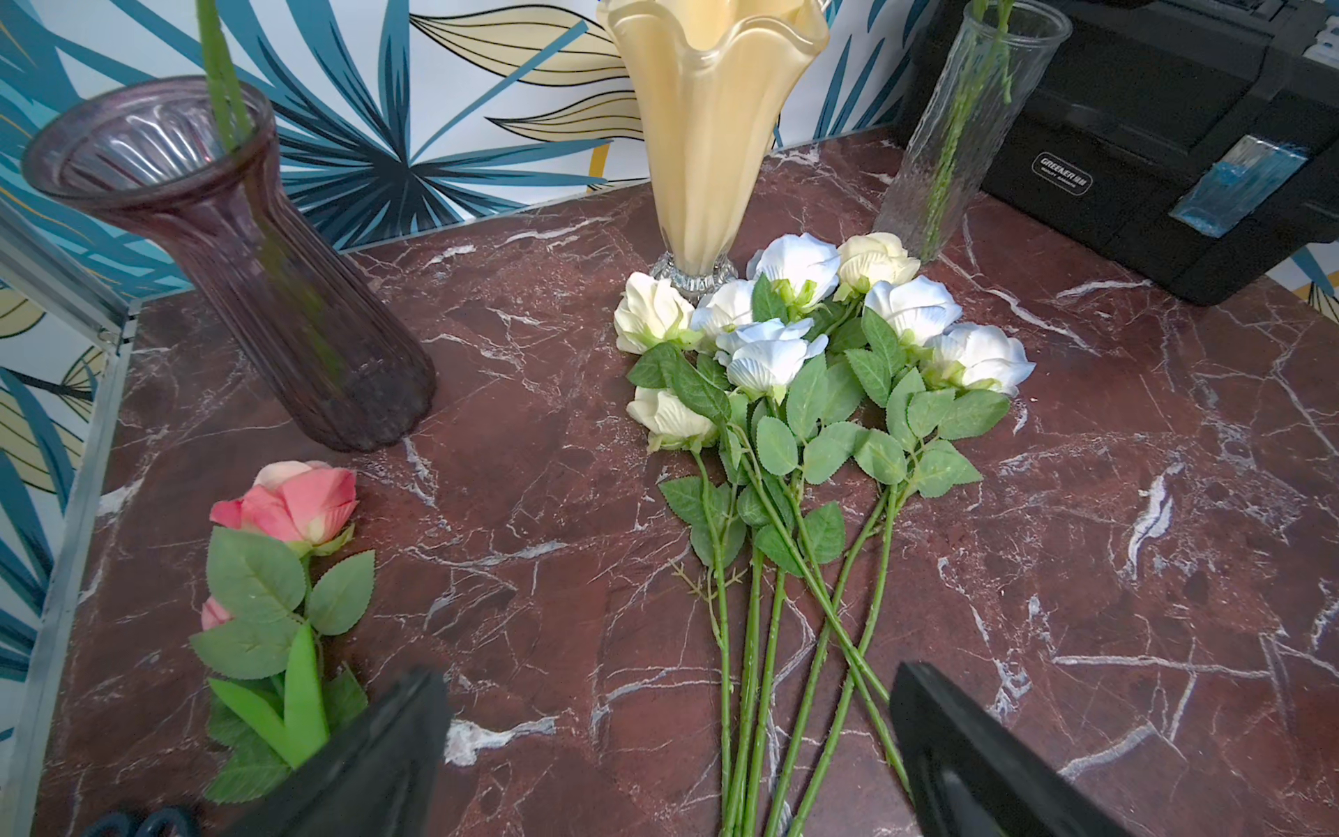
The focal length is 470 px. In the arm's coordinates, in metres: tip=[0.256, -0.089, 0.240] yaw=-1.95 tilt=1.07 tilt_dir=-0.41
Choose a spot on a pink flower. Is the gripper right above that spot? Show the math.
Pink flower: at (216, 614)
Going straight down, the gripper lands at: (647, 735)
Error right in the picture ~ -0.261 m
Error up in the picture ~ 0.058 m
Picture right, in the arm's axes = (cos(yaw), sin(yaw)) = (cos(-1.95), sin(-1.95)) = (-0.370, -0.929)
Picture up, in the arm's axes = (-sin(yaw), cos(yaw)) = (0.929, -0.370)
Move = error right * picture right + error up * picture up = -0.261 * (-0.370, -0.929) + 0.058 * (0.929, -0.370) = (0.150, 0.221) m
Goal = tip + move = (0.256, -0.089) + (0.150, 0.221) = (0.406, 0.132) m
Length of the move = sqrt(0.150**2 + 0.221**2) = 0.267 m
Lined up (within 0.02 m)? 0.267 >= 0.02, so no
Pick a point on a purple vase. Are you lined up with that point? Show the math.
Purple vase: at (132, 161)
Going straight down, the gripper lands at: (647, 735)
Error right in the picture ~ -0.270 m
Error up in the picture ~ 0.224 m
Picture right, in the arm's axes = (cos(yaw), sin(yaw)) = (cos(-1.95), sin(-1.95)) = (-0.370, -0.929)
Picture up, in the arm's axes = (-sin(yaw), cos(yaw)) = (0.929, -0.370)
Move = error right * picture right + error up * picture up = -0.270 * (-0.370, -0.929) + 0.224 * (0.929, -0.370) = (0.308, 0.168) m
Goal = tip + move = (0.256, -0.089) + (0.308, 0.168) = (0.564, 0.079) m
Length of the move = sqrt(0.308**2 + 0.168**2) = 0.351 m
Lined up (within 0.02 m)? 0.351 >= 0.02, so no
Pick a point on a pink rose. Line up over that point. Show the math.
Pink rose: at (300, 501)
Going straight down, the gripper lands at: (647, 735)
Error right in the picture ~ -0.227 m
Error up in the picture ~ 0.119 m
Picture right, in the arm's axes = (cos(yaw), sin(yaw)) = (cos(-1.95), sin(-1.95)) = (-0.370, -0.929)
Picture up, in the arm's axes = (-sin(yaw), cos(yaw)) = (0.929, -0.370)
Move = error right * picture right + error up * picture up = -0.227 * (-0.370, -0.929) + 0.119 * (0.929, -0.370) = (0.195, 0.167) m
Goal = tip + move = (0.256, -0.089) + (0.195, 0.167) = (0.451, 0.078) m
Length of the move = sqrt(0.195**2 + 0.167**2) = 0.257 m
Lined up to begin with (within 0.02 m)? 0.257 >= 0.02, so no
